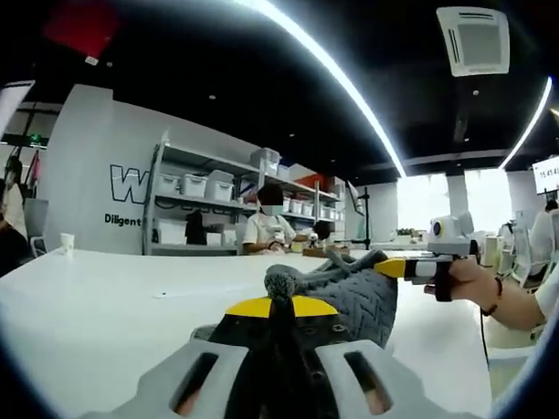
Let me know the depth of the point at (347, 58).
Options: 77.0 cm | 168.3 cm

168.3 cm

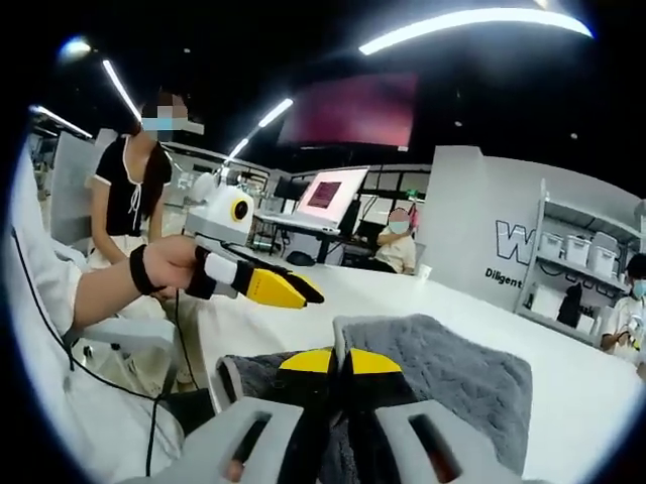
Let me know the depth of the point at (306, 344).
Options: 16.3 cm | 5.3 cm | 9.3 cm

16.3 cm

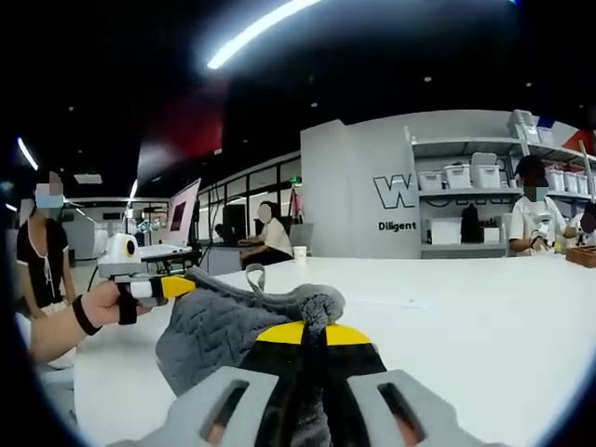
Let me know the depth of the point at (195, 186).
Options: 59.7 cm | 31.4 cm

59.7 cm

